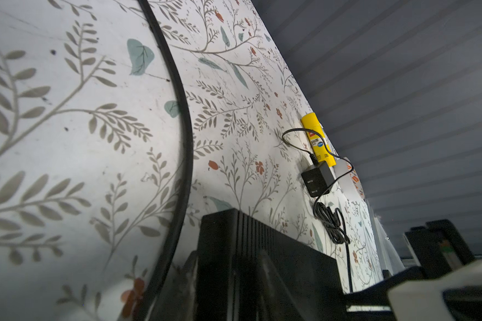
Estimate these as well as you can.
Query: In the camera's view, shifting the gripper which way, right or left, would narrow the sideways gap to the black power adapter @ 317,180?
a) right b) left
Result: a
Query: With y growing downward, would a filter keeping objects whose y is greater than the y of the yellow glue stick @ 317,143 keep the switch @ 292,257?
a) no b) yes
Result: b
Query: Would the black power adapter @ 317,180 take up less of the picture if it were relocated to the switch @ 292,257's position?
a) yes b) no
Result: b
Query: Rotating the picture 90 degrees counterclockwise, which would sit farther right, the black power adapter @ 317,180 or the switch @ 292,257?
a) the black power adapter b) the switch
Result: b
